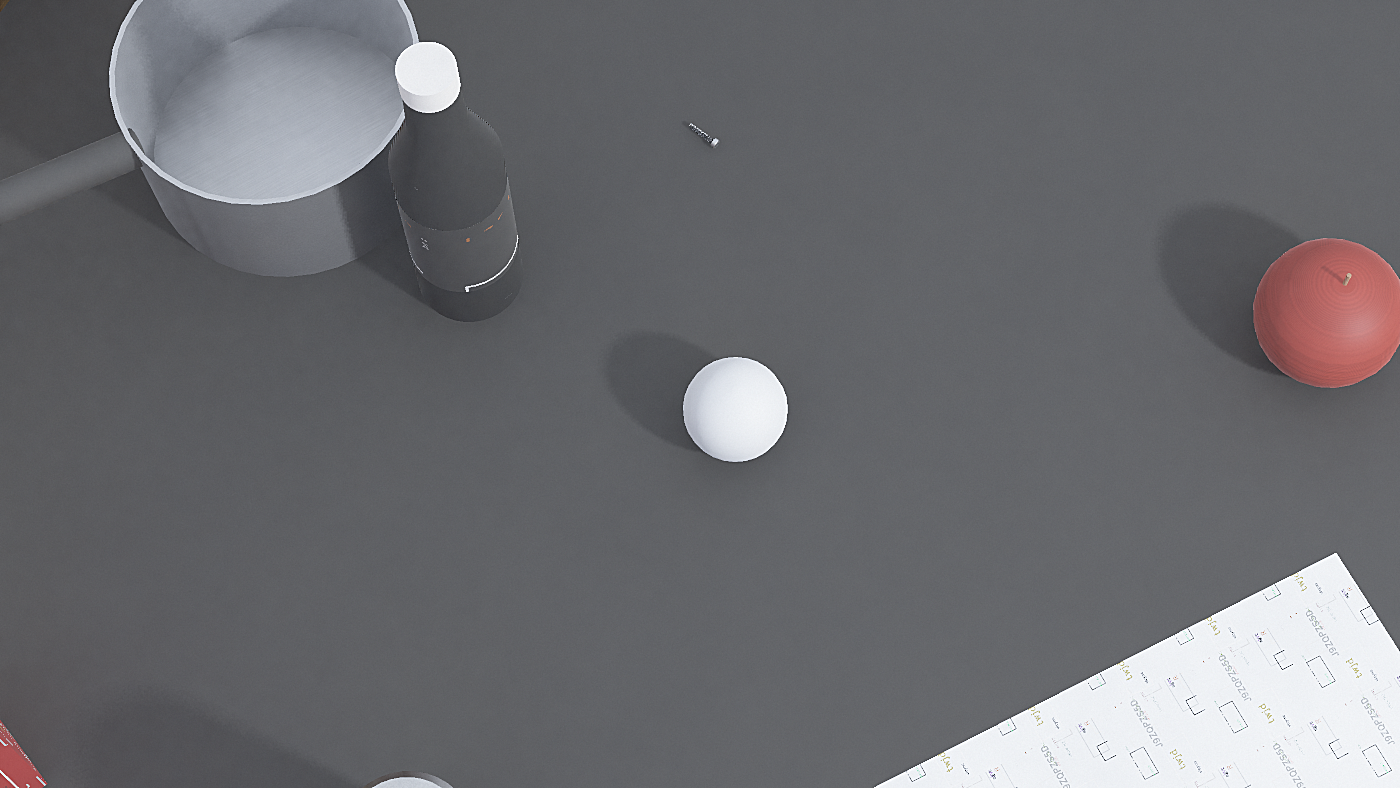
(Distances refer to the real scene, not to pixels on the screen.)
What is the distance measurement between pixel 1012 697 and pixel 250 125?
548mm

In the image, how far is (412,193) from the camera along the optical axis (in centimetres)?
131.1

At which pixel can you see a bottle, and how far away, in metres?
[452, 192], 1.305 metres

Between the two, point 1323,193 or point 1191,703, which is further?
point 1323,193

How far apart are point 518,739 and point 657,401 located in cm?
20.6

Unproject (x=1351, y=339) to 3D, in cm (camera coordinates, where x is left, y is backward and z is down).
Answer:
(-34.6, -135.9, -2.9)

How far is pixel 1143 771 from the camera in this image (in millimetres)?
1337

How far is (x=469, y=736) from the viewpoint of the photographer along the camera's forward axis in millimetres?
1348

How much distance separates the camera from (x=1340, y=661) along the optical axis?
1358 mm

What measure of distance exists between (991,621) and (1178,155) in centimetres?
30.6

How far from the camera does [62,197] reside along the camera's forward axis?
4.502 ft

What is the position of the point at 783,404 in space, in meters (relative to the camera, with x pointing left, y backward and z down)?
(-0.045, -1.377, 0.006)

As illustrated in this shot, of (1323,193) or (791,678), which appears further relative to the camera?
(1323,193)

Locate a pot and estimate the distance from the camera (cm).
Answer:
(250, 128), 148.6 cm

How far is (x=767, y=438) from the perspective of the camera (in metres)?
1.371

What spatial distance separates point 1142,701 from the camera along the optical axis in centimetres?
135.1

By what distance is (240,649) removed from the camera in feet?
4.489

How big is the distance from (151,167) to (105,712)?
0.957 feet

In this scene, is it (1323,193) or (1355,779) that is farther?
(1323,193)
